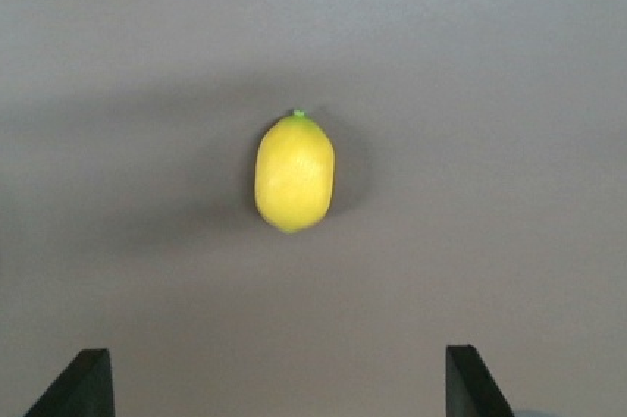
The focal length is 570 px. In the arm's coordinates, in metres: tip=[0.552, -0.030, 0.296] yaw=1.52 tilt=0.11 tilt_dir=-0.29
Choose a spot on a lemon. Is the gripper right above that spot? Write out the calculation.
Lemon: pixel (295, 151)
Where the gripper would land: (308, 150)
Gap right in the picture ≈ -0.009 m
Gap up in the picture ≈ -0.001 m
Picture right, in the arm's axes = (cos(yaw), sin(yaw)) = (cos(1.52), sin(1.52)) = (0.051, 0.999)
Picture up, in the arm's axes = (-sin(yaw), cos(yaw)) = (-0.999, 0.051)
Move = gap right × picture right + gap up × picture up = -0.009 × (0.051, 0.999) + (-0.001) × (-0.999, 0.051) = (0.001, -0.009) m
Goal = tip + move = (0.552, -0.030) + (0.001, -0.009) = (0.553, -0.039) m
Length of the move = √(0.001² + (-0.009)²) = 0.009 m
Lined up (within 0.02 m)? 0.009 < 0.02, so yes
